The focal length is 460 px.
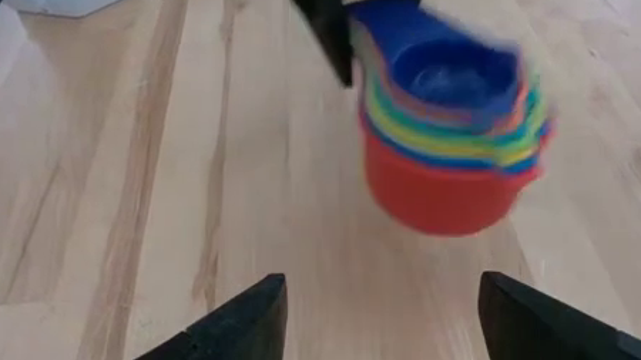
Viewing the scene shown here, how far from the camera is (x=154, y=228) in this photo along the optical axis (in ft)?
0.965

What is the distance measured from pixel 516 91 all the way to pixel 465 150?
0.106ft

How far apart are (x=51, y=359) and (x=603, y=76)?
448 millimetres

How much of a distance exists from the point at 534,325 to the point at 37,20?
0.513 meters

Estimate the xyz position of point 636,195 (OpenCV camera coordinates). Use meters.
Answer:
(0.215, 0.011, 0.303)

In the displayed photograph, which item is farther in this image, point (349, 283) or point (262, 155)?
point (262, 155)

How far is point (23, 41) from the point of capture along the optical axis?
431mm

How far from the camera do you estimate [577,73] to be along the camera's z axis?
1.277 feet

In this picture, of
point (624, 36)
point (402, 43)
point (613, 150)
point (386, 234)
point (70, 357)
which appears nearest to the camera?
point (402, 43)

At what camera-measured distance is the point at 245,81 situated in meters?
0.389

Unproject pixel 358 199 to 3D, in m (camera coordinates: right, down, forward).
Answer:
(0.025, 0.014, 0.306)

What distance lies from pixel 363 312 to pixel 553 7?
0.378m

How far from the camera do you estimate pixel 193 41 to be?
1.397ft

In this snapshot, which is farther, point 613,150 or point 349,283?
point 613,150

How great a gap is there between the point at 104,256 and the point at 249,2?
29.7cm

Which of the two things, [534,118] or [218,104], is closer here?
[534,118]

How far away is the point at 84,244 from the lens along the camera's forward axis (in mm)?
288

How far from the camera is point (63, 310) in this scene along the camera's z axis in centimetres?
25.9

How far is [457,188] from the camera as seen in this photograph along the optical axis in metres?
0.186

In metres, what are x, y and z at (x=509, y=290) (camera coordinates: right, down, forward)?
(0.038, 0.022, 0.090)

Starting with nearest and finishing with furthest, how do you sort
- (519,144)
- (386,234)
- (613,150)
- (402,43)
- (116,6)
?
(519,144), (402,43), (386,234), (613,150), (116,6)

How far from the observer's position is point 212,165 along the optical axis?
32.8 cm

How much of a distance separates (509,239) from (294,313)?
14.1cm
